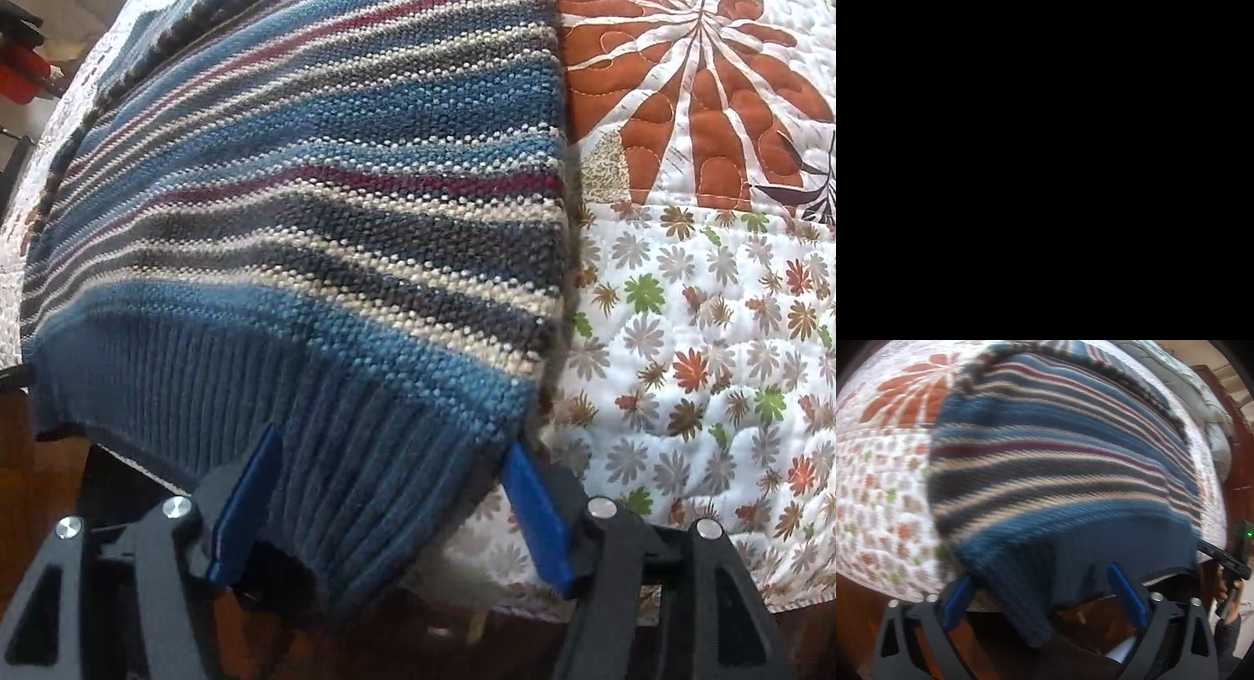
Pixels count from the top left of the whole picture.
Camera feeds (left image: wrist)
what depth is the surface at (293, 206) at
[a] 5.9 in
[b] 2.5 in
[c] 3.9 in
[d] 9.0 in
a
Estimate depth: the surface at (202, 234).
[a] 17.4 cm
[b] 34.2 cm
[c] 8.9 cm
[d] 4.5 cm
a
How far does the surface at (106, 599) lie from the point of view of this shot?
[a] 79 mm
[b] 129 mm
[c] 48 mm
c
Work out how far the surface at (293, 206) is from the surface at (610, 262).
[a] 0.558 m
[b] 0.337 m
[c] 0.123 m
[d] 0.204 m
c
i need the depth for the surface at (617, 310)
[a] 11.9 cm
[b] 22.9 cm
a
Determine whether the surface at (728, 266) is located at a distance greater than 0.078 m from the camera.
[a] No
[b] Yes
b
